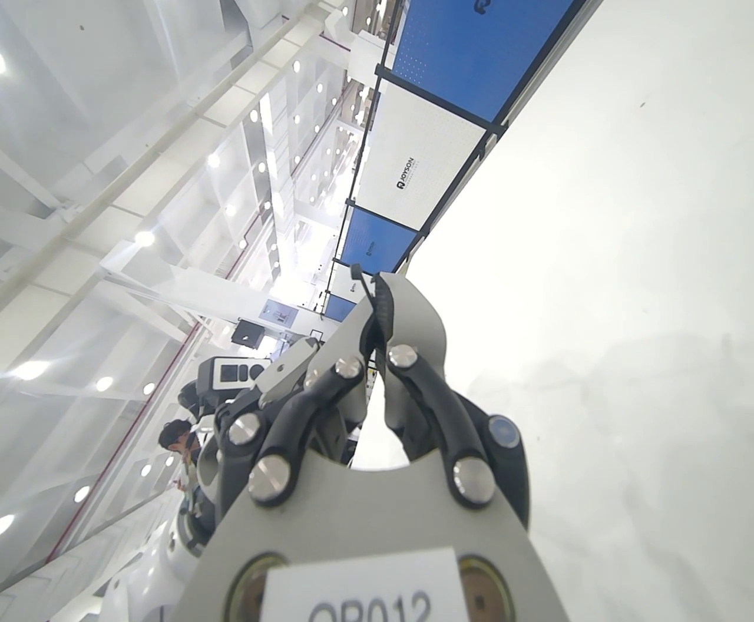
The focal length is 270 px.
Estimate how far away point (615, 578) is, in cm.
10.6
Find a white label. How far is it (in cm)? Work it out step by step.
Location: (417, 586)
Edge pixels: (265, 584), (460, 584)
Span in the image = 460 - 265 = 195 px
Physical span ~ 3.4 cm
Depth = focal length * physical span / span in the image = 270 * 3.4 / 195 = 4.7 cm
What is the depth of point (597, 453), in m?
0.132
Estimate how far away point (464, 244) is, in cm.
41.2
